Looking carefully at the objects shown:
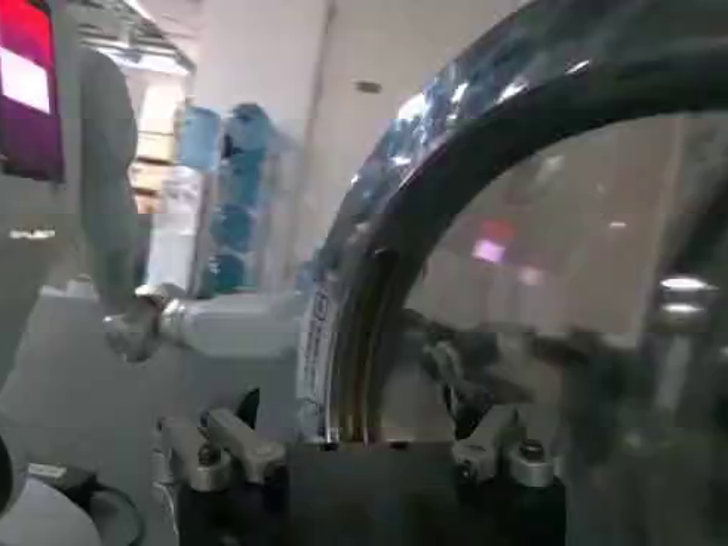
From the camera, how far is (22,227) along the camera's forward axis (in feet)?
1.134

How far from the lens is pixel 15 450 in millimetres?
477

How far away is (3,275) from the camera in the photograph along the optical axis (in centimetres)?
34.6

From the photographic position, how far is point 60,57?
387 mm

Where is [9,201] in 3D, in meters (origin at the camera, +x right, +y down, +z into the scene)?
(-0.251, -0.051, 0.331)

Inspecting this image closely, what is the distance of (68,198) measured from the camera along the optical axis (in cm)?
39.9

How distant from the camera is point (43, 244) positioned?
372mm

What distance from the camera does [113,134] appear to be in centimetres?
51.9

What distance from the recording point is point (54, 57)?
377 millimetres

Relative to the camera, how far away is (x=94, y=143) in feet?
1.667
